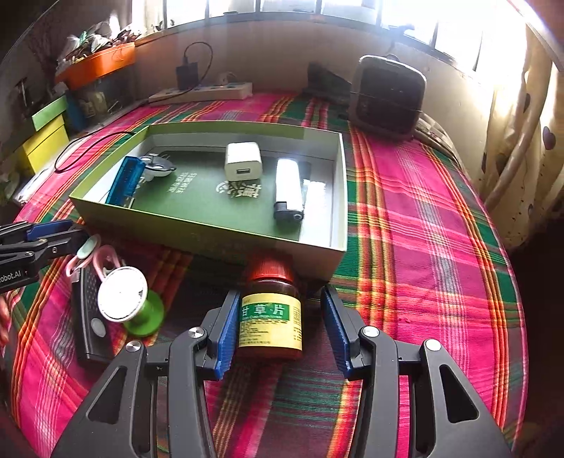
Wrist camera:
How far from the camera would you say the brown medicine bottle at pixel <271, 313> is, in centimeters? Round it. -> 9 cm
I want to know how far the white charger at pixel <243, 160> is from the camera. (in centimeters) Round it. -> 18 cm
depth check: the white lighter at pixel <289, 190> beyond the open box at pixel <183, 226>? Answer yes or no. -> yes
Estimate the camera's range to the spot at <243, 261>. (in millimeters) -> 136 mm
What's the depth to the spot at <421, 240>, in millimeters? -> 163 mm
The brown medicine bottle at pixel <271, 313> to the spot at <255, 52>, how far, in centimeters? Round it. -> 55 cm
